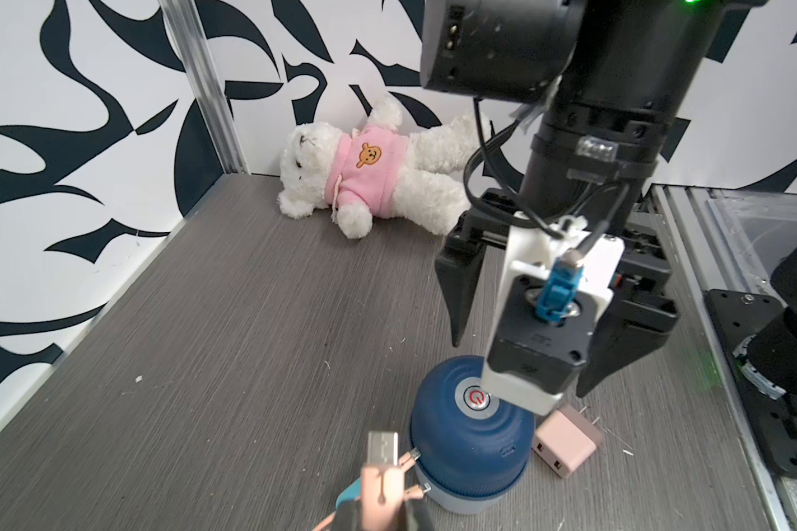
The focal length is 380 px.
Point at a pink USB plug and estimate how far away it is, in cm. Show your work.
Location: (567, 438)
Edges: (545, 461), (585, 418)
Size in the image = sqrt((585 - 545)^2 + (461 - 418)^2) = 59 px
Physical size ≈ 5.0 cm
Distance from the camera = focal length * physical size / size in the image = 380 * 5.0 / 59 = 32.2 cm
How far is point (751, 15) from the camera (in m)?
0.428
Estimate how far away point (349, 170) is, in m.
0.536
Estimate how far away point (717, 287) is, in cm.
45.2
